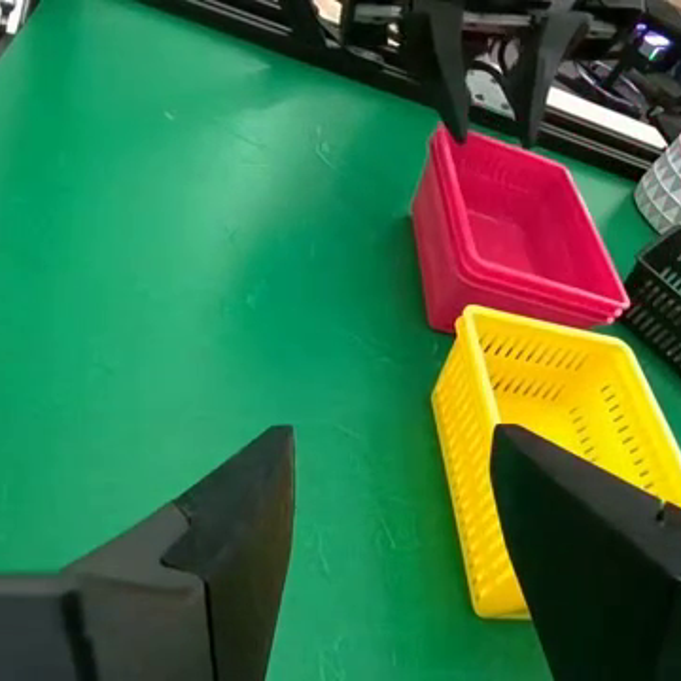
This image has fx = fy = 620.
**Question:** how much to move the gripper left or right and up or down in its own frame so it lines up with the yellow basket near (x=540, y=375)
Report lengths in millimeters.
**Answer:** 106 millimeters right; 85 millimeters down

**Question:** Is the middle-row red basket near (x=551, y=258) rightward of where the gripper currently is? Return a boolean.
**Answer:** True

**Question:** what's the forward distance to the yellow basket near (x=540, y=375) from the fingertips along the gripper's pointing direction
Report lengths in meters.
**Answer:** 0.227 meters

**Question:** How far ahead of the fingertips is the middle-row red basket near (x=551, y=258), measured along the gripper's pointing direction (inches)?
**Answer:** 13.0 inches

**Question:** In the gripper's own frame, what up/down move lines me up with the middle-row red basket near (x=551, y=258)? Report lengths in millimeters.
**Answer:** 39 millimeters down

